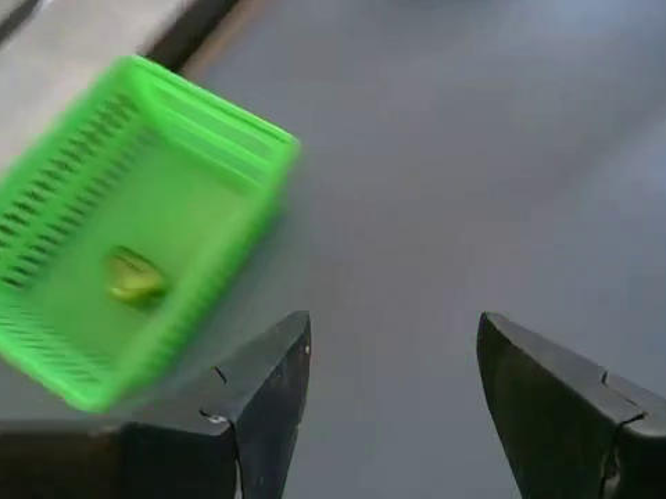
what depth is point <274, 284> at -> 25.5 cm
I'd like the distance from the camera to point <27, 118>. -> 135.9 cm
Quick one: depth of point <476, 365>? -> 23.6 cm
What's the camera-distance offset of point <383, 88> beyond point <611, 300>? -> 5.7 cm
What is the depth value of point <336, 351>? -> 24.1 cm
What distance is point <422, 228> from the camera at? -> 26.5 cm
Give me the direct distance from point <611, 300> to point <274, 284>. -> 19.2 cm
